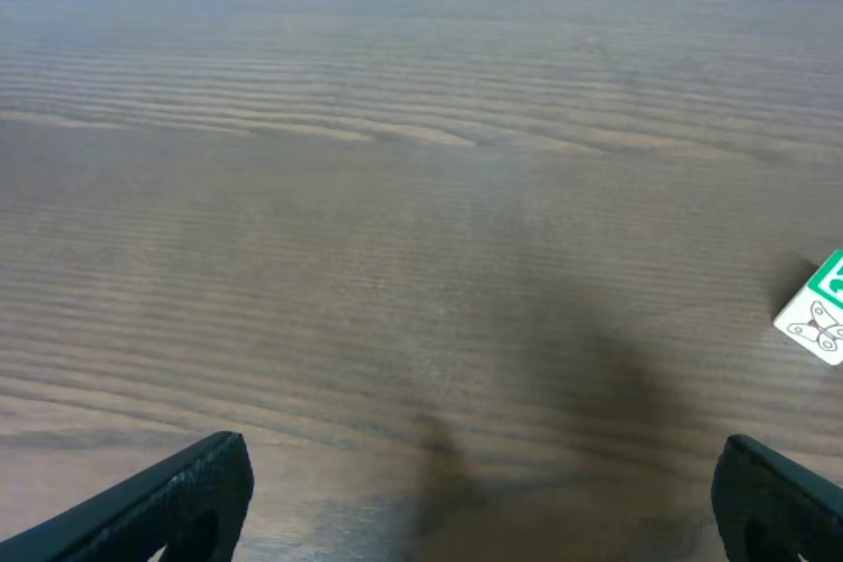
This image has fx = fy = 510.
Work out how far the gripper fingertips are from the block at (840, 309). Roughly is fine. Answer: 0.17 m, roughly.
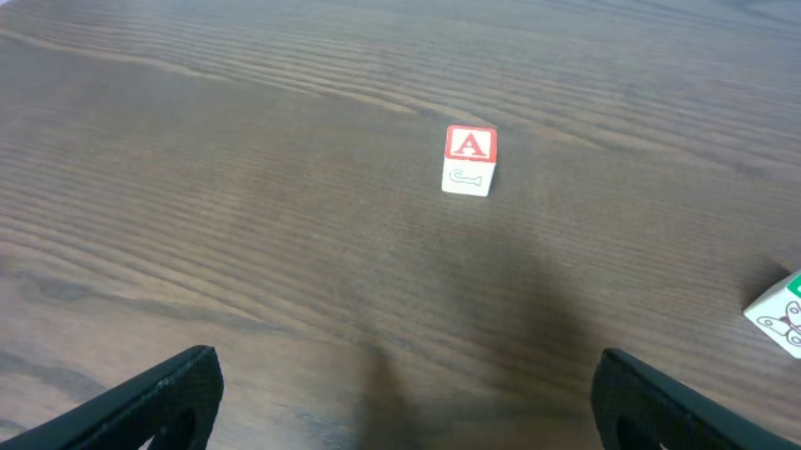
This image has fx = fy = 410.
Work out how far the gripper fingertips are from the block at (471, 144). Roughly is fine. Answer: 0.17 m, roughly.
